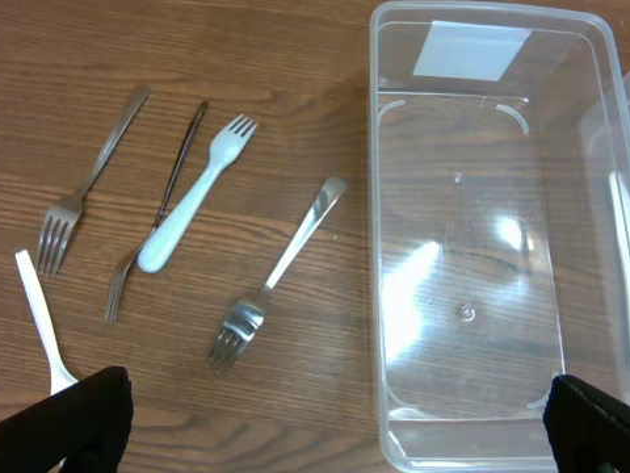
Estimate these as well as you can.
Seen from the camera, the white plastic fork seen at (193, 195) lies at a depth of 36.6 cm.
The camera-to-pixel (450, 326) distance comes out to 34.6 cm.
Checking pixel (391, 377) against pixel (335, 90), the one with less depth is pixel (391, 377).
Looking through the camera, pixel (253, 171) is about 37.7 cm away.
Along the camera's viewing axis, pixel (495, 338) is 34.4 cm out.
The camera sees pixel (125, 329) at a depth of 34.1 cm.
